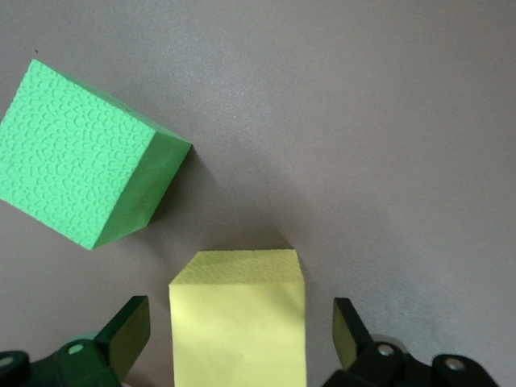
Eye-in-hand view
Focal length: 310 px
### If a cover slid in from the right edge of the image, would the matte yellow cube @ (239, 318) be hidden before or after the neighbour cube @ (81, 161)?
before

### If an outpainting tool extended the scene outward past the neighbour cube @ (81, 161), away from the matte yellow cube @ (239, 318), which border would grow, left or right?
left

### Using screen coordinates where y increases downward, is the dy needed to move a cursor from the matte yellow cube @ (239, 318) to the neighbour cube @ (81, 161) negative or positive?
negative

